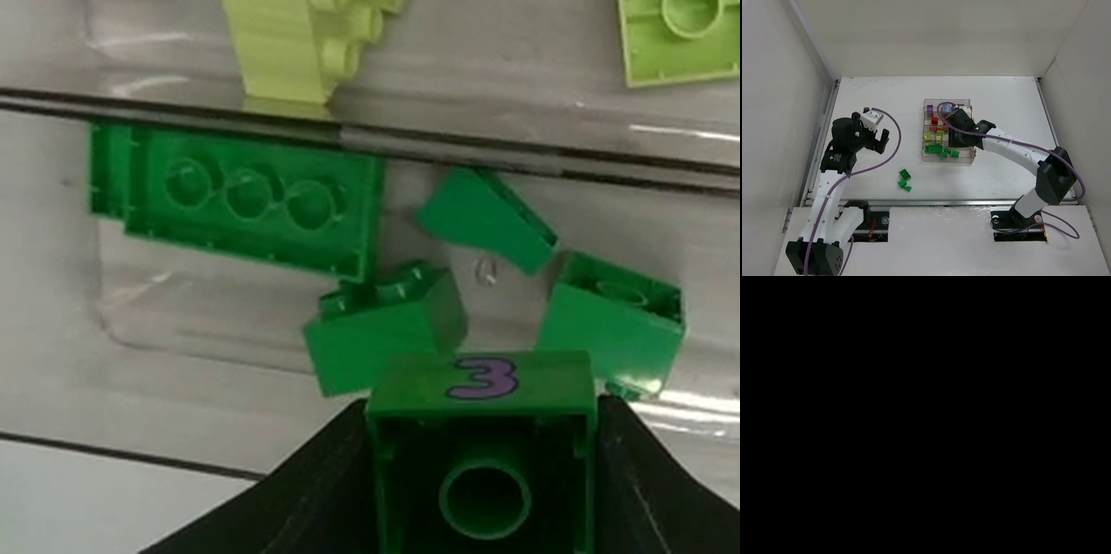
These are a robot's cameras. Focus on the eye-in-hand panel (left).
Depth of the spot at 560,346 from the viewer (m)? That's 0.213 m.
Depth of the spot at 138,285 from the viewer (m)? That's 0.279 m.
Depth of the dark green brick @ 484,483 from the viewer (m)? That's 0.133 m.
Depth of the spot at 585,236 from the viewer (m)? That's 0.237 m.
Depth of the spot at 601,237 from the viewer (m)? That's 0.236 m.
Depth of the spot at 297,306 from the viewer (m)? That's 0.266 m.
